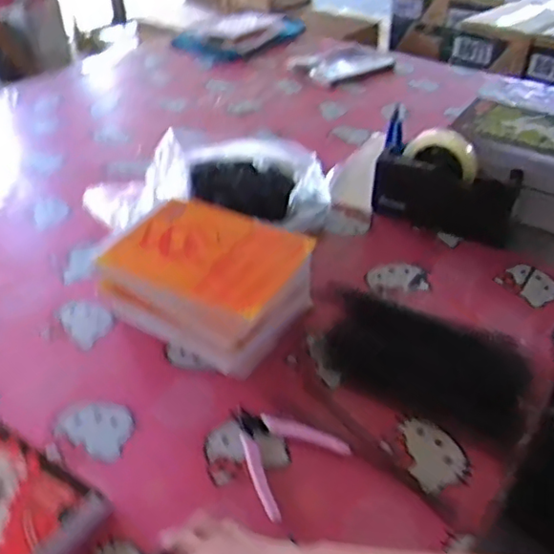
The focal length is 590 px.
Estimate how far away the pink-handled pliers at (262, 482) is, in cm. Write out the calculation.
Edge pixels: (267, 516), (345, 442)
True span parallel to the image plane ≈ 10.4 cm
Span in the image = √((345 − 267)² + (516 − 442)²) = 108 px
Distance from the camera = focal length × true span ÷ span in the image = 590 × 10.4 ÷ 108 = 56.8 cm
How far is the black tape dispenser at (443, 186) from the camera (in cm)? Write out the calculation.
Edge pixels: (376, 164), (515, 201)
True span parallel to the image plane ≈ 20.6 cm
Span in the image = √((515 − 376)² + (201 − 164)²) = 144 px
Distance from the camera = focal length × true span ÷ span in the image = 590 × 20.6 ÷ 144 = 84.4 cm
